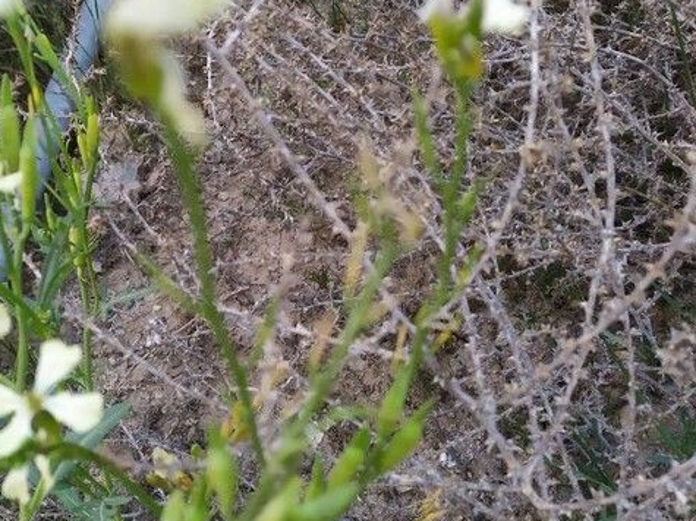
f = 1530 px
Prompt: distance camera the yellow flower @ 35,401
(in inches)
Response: That's 8.7in.

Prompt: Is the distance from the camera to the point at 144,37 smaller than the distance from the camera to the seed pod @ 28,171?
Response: yes

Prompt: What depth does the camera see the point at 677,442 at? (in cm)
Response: The point at 677,442 sits about 34.6cm away.

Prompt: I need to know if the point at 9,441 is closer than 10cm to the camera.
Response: no

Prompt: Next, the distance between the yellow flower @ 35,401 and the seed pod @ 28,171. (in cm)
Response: Best guess: 5.4cm.

